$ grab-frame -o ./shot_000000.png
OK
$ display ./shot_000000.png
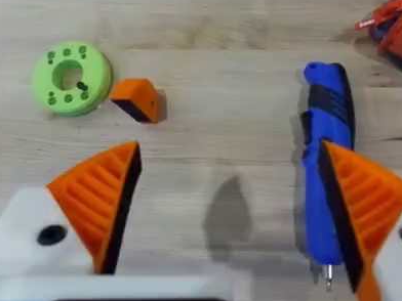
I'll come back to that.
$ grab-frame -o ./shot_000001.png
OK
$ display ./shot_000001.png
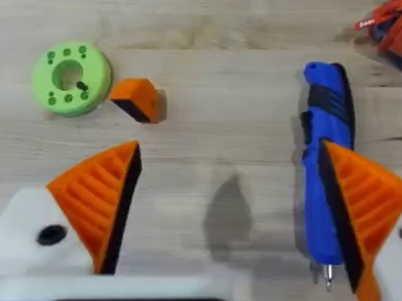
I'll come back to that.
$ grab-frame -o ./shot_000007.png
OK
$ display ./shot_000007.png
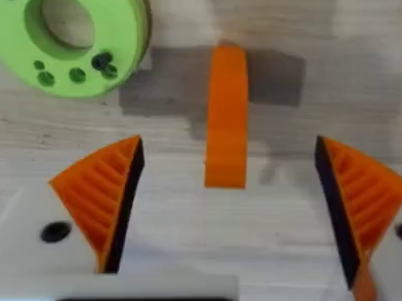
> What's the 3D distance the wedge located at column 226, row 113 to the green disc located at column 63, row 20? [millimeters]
Roughly 118 millimeters
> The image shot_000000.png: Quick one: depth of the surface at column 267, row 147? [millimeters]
Roughly 410 millimeters
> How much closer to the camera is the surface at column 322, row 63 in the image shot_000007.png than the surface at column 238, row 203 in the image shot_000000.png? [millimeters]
174 millimeters
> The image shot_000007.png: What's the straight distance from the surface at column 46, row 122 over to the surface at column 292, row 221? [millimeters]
Roughly 203 millimeters
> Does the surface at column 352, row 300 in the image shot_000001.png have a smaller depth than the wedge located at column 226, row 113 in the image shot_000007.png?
Nope
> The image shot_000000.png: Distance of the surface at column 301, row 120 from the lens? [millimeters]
Roughly 393 millimeters
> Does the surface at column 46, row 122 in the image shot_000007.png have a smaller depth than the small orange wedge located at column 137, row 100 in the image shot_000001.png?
Yep
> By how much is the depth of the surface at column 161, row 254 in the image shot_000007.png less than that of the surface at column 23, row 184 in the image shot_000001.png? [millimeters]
109 millimeters
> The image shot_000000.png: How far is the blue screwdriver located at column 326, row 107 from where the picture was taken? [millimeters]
Roughly 370 millimeters
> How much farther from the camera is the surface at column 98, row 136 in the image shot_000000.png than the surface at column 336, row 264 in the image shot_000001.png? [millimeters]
93 millimeters
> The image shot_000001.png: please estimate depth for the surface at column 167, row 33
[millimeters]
Roughly 453 millimeters
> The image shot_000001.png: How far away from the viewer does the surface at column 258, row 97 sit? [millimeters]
Roughly 421 millimeters
